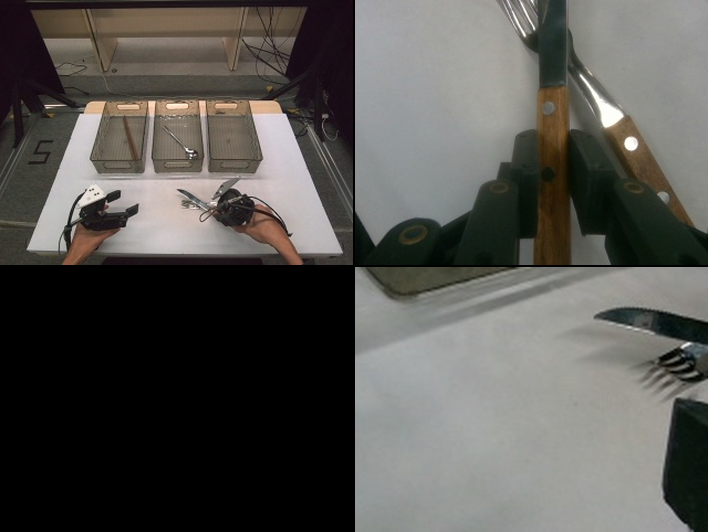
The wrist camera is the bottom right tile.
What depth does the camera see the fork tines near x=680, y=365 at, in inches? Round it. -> 10 inches
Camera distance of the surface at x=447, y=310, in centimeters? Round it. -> 23 centimeters
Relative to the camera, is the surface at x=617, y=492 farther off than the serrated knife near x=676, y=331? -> Nope
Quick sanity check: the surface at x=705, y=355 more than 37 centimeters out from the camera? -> Nope
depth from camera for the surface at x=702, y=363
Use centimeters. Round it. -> 25 centimeters
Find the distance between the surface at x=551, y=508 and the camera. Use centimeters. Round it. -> 17 centimeters
